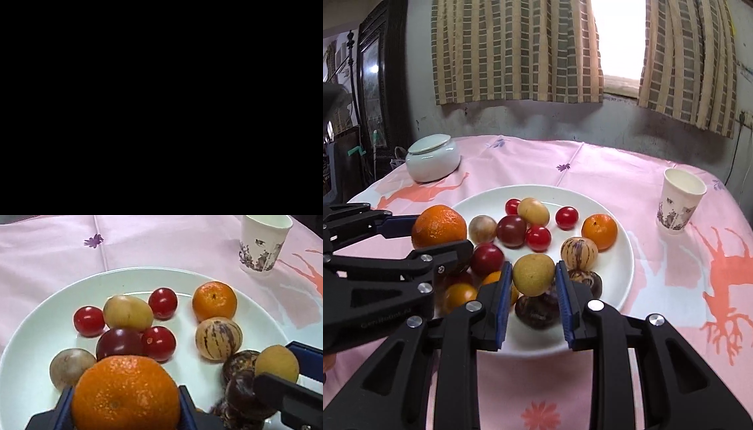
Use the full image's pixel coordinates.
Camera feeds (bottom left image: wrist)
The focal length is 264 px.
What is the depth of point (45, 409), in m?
0.202
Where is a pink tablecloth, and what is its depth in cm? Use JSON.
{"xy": [38, 254], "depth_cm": 36.8}
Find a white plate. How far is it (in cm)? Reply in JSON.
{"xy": [21, 352], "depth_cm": 22.3}
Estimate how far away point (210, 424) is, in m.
0.088
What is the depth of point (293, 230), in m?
0.408
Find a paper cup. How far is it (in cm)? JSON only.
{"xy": [264, 239], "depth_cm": 27.9}
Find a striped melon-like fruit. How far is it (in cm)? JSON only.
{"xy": [219, 338], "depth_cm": 20.7}
